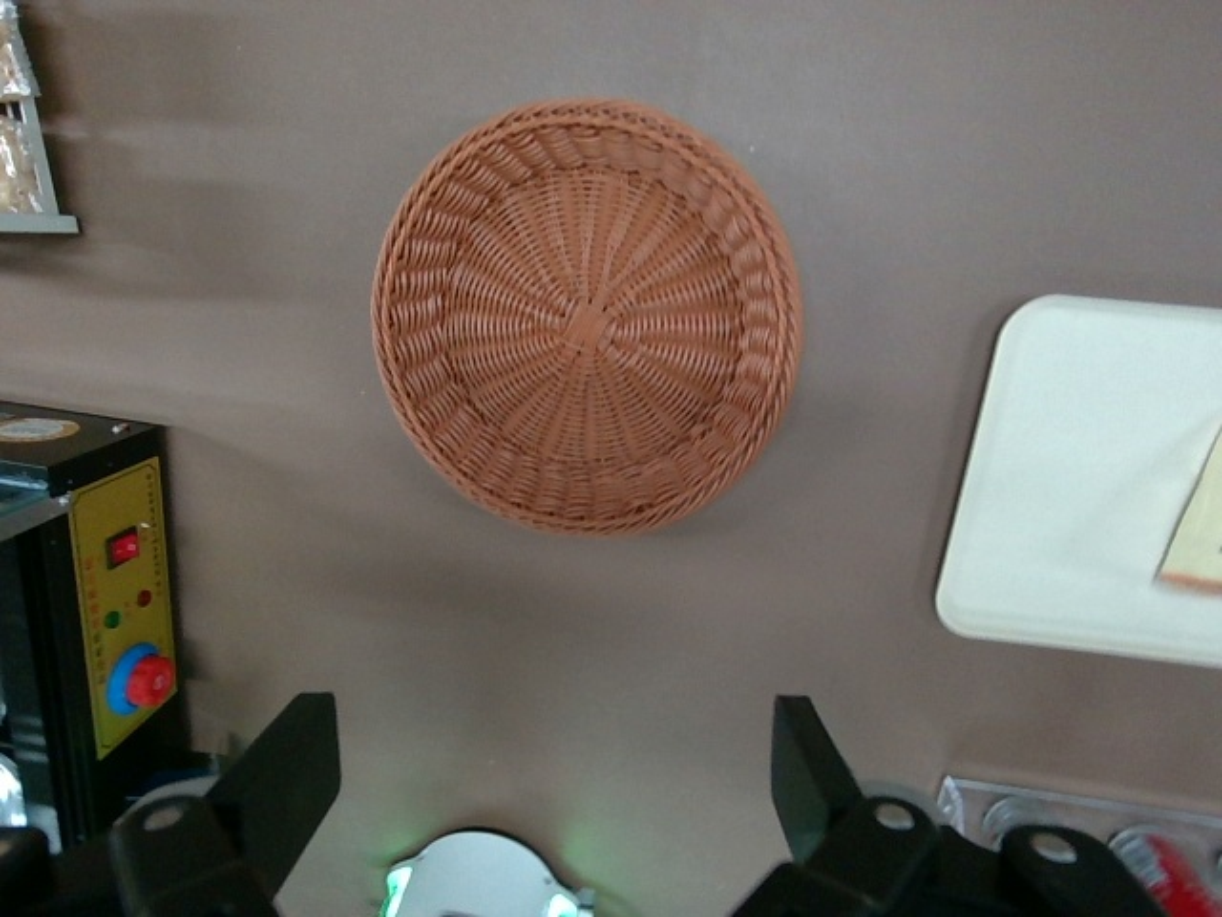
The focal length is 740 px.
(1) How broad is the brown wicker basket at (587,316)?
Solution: 0.289 m
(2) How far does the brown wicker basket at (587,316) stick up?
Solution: 0.059 m
